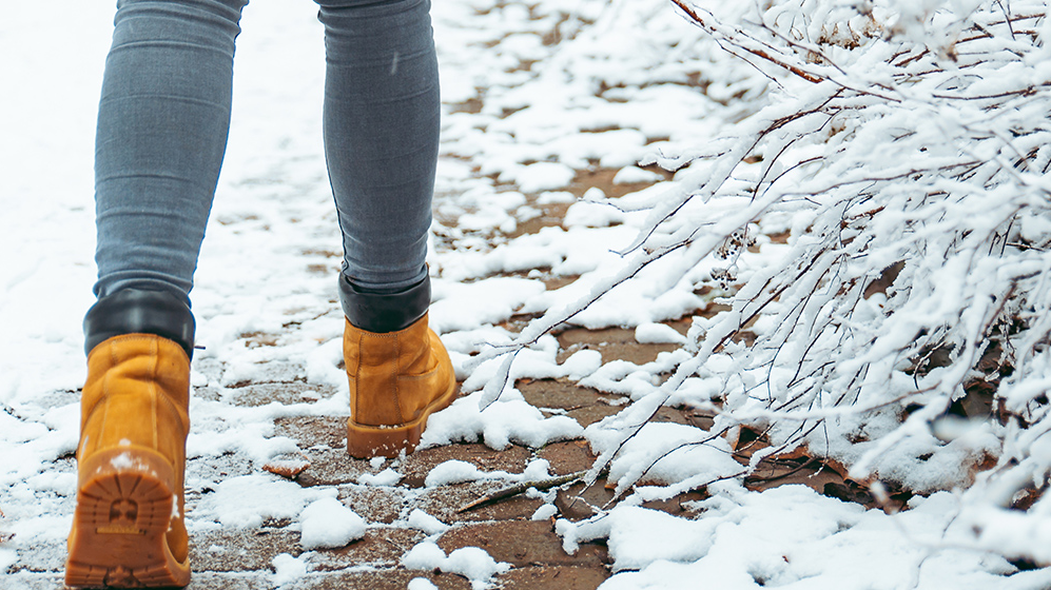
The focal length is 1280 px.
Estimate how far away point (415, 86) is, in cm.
122.9
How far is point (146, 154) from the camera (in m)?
1.045
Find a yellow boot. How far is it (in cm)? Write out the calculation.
Position in the image: (134, 447)
Opposite edges: (122, 587), (141, 293)
Span in pixels = sqrt((141 - 122)^2 + (587 - 293)^2) = 295 px
True span ≈ 23.7 cm
Distance = focal length * true span / span in pixels = 1280 * 23.7 / 295 = 102.8 cm
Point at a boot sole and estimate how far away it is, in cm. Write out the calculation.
Position in the image: (124, 523)
Opposite edges: (121, 587), (129, 447)
Span in pixels = sqrt((129 - 121)^2 + (587 - 447)^2) = 140 px
True span ≈ 11.1 cm
Distance = focal length * true span / span in pixels = 1280 * 11.1 / 140 = 101.5 cm
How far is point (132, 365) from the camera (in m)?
1.037
